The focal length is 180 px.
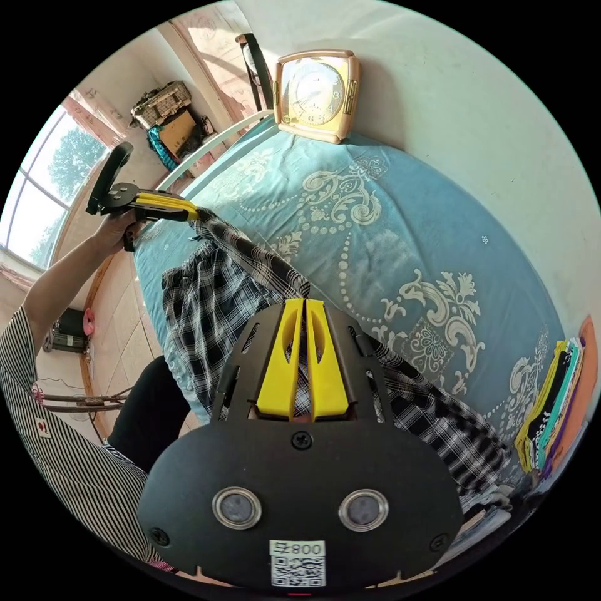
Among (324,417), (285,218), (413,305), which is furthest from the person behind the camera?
(285,218)

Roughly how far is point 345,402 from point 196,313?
0.419 m

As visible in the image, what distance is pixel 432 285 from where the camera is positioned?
0.941ft

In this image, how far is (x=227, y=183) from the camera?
497 mm

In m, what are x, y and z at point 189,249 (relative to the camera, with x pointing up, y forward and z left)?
(0.175, 0.457, 0.331)

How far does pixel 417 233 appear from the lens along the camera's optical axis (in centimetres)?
31.6

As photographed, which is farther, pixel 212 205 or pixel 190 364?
pixel 212 205

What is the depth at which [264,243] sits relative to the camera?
0.400 metres

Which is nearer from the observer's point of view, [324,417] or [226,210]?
[324,417]

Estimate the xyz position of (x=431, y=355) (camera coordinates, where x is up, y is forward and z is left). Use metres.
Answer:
(-0.085, 0.260, -0.239)

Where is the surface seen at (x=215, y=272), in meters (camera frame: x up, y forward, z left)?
(0.086, 0.395, 0.202)

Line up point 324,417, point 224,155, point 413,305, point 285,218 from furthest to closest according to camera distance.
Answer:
point 224,155 → point 285,218 → point 413,305 → point 324,417

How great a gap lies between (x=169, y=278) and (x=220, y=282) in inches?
6.57

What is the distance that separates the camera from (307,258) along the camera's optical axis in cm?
36.9

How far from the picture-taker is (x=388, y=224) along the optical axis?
1.101 ft

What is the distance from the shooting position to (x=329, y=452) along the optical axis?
0.137 ft

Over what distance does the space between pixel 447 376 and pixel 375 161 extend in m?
0.577

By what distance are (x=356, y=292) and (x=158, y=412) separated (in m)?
0.538

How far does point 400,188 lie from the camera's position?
0.348 metres

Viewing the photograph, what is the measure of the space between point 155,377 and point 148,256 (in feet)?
1.508

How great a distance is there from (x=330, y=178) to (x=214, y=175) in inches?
18.56

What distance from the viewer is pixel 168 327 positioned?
15.69 inches

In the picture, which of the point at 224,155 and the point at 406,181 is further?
the point at 224,155
